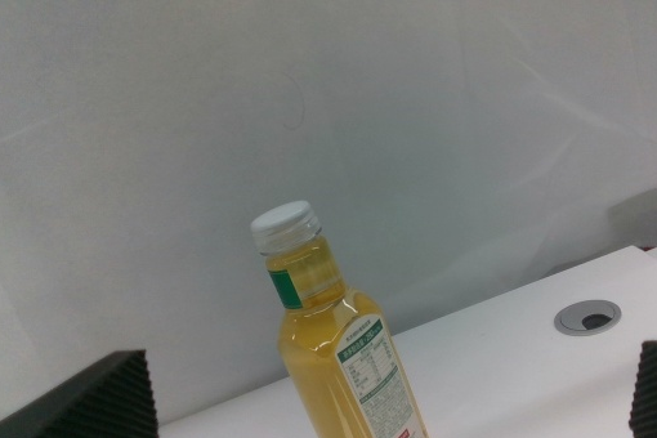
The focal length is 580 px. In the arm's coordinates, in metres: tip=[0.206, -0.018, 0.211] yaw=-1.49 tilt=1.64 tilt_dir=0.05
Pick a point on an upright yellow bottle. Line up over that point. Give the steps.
Upright yellow bottle: pixel (344, 367)
Where the gripper would land: below the picture
Error right in the picture ≈ -0.057 m
Error up in the picture ≈ 0.206 m
Picture right, in the arm's axes = (cos(yaw), sin(yaw)) = (cos(-1.49), sin(-1.49)) = (0.081, -0.997)
Picture up, in the arm's axes = (-sin(yaw), cos(yaw)) = (0.997, 0.081)
Move = error right × picture right + error up × picture up = -0.057 × (0.081, -0.997) + 0.206 × (0.997, 0.081) = (0.201, 0.074) m
New position = tip + move = (0.206, -0.018) + (0.201, 0.074) = (0.407, 0.056) m
Length of the move = √(0.201² + 0.074²) = 0.214 m
Already lined up (within 0.02 m)? 0.214 ≥ 0.02, so no
